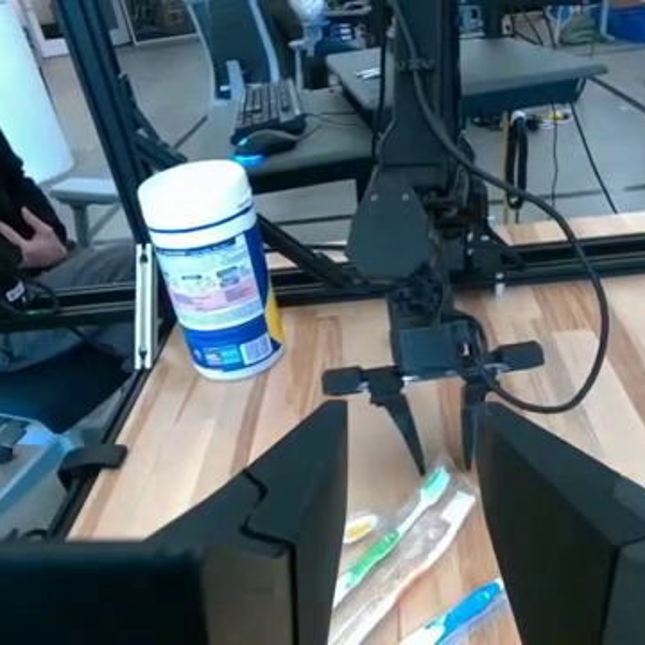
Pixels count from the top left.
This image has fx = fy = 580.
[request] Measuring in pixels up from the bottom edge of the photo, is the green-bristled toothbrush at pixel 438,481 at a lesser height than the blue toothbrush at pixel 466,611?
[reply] No
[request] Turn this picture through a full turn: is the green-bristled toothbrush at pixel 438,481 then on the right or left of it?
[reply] Right
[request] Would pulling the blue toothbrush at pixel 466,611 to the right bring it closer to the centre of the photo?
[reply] No
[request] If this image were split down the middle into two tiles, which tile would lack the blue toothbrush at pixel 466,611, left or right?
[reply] Left
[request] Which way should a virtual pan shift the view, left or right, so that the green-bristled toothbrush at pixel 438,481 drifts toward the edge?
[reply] Left
